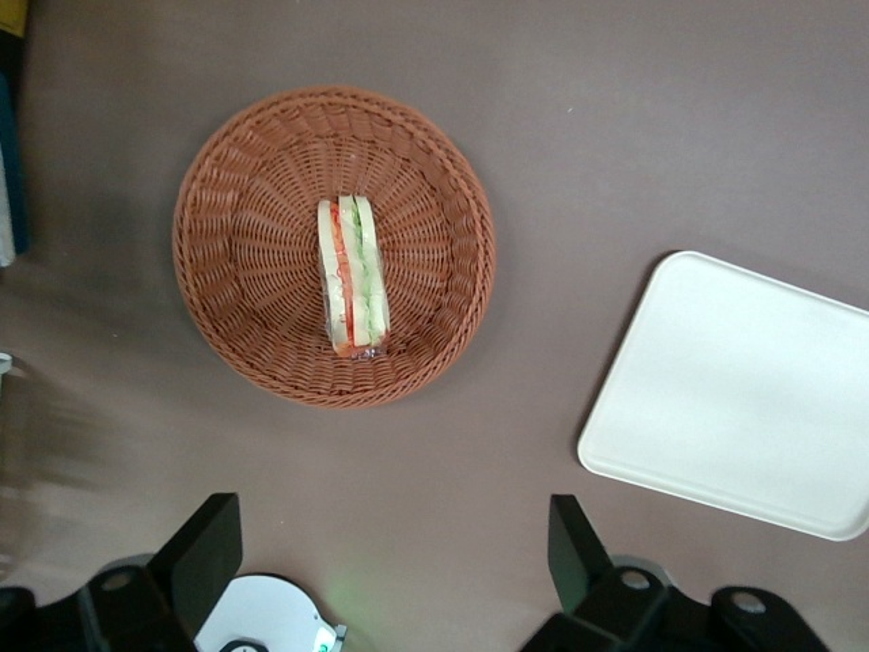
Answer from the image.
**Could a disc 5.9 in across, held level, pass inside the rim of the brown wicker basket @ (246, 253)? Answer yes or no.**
Yes

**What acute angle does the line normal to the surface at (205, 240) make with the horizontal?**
32 deg

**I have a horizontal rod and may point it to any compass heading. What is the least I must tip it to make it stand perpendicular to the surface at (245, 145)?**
32 deg

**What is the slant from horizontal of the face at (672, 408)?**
0 deg

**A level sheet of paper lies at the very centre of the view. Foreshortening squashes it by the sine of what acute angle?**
75 deg

